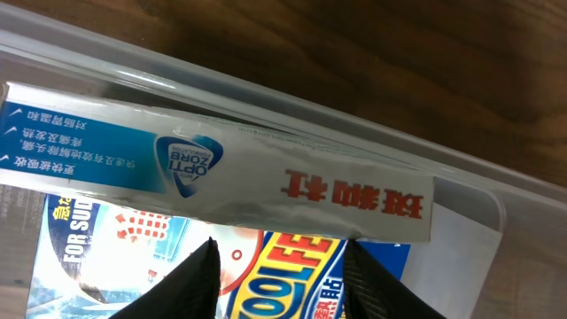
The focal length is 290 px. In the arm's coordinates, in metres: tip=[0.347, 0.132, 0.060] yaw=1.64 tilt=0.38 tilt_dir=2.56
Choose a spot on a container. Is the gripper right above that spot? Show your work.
Container: at (58, 57)
Spot straight below the gripper: (251, 203)
Offset right in the image ≈ -0.090 m
Offset up in the image ≈ 0.075 m
Image right, in the arm's axes = (cos(yaw), sin(yaw)) = (cos(1.64), sin(1.64)) = (-0.069, 0.998)
Image up, in the arm's axes = (-sin(yaw), cos(yaw)) = (-0.998, -0.069)
Move = offset right × image right + offset up × image up = -0.090 × (-0.069, 0.998) + 0.075 × (-0.998, -0.069) = (-0.069, -0.095) m
Target = tip + move = (0.347, 0.132) + (-0.069, -0.095) = (0.278, 0.037) m
Length of the move = √((-0.069)² + (-0.095)²) = 0.117 m
Lined up (within 0.02 m)? 0.117 ≥ 0.02, so no
